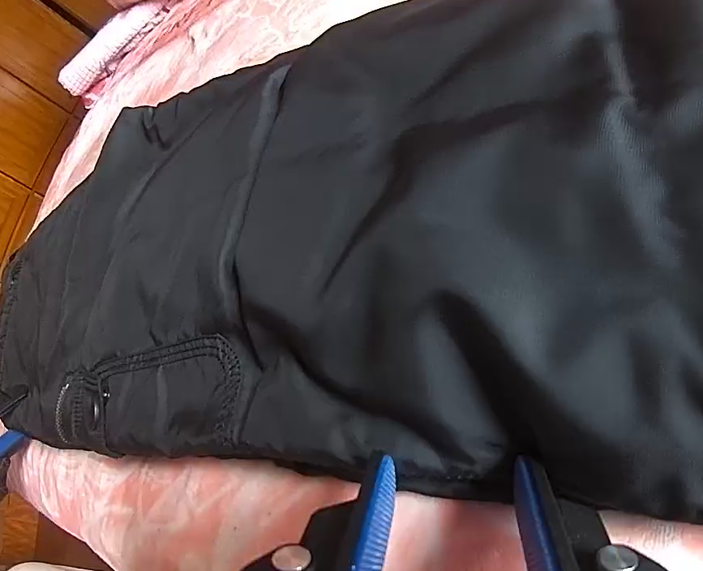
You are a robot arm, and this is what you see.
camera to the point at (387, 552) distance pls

About 124 mm

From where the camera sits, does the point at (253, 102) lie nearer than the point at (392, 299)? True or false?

False

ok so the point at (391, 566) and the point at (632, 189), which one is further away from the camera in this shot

The point at (391, 566)

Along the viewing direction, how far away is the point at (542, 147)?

About 115 mm

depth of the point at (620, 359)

About 89 mm

